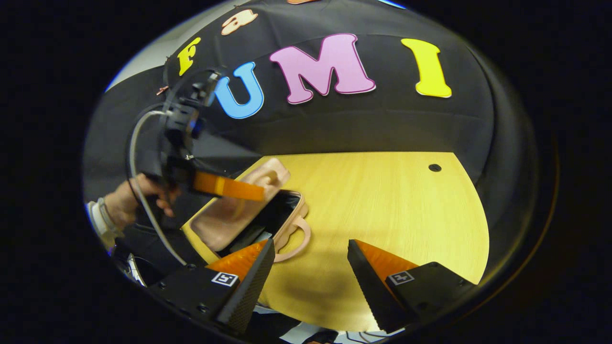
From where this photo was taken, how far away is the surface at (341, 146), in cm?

About 70.6 centimetres from the camera.

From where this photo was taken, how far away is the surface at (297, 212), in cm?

About 42.3 centimetres from the camera.

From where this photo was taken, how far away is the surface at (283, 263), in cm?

About 33.9 centimetres from the camera.

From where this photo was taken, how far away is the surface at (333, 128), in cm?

About 63.3 centimetres from the camera.

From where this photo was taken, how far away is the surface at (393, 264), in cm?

About 8.3 centimetres from the camera.

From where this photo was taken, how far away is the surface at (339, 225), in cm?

About 40.6 centimetres from the camera.

